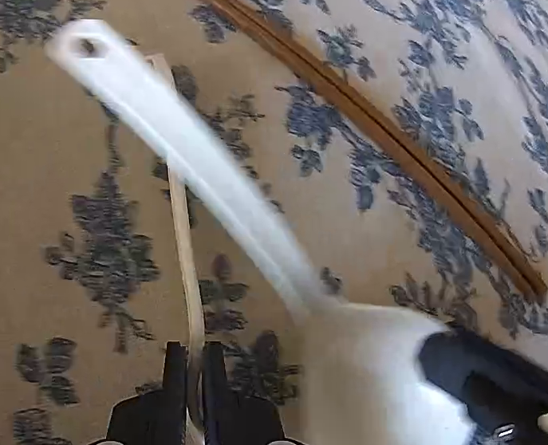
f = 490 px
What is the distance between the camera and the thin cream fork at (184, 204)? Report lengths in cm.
14.8 cm
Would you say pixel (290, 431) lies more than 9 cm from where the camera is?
Yes
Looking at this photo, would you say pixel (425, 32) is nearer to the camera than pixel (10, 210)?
No
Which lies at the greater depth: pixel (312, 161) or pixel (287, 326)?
Pixel (312, 161)
